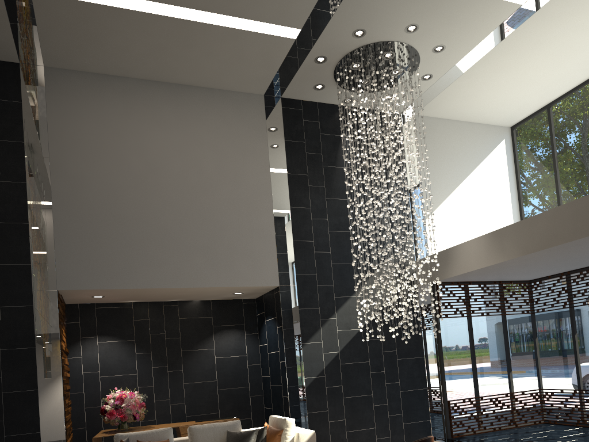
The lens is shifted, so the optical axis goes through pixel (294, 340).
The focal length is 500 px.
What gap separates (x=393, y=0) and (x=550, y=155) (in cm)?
470

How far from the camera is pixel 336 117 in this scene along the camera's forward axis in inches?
336

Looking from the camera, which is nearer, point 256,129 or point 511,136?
point 256,129

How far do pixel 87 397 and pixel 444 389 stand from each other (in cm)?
605

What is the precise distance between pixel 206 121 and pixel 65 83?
1988mm

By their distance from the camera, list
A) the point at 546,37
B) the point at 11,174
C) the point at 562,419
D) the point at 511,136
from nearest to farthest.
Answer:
the point at 11,174, the point at 546,37, the point at 562,419, the point at 511,136

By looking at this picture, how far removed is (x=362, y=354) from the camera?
8357 millimetres

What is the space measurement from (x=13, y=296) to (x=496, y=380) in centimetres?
812

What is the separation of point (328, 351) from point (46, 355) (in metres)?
4.16

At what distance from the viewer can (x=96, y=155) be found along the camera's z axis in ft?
23.1

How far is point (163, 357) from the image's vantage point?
842 centimetres

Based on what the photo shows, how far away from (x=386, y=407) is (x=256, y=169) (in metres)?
4.47

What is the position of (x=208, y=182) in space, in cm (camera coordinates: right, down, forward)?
(-132, -242, 761)

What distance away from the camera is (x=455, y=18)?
6.59 m

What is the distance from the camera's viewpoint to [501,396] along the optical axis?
9294 mm

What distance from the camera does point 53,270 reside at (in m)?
6.73

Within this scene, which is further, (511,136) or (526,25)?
(511,136)

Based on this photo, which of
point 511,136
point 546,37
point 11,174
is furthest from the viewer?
point 511,136

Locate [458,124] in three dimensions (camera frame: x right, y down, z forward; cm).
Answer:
(314, -413, 951)

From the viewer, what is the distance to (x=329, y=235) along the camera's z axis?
8305 mm

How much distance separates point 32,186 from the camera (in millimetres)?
6710

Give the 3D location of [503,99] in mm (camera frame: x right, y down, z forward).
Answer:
(3720, -4296, 8848)

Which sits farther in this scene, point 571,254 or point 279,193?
point 279,193
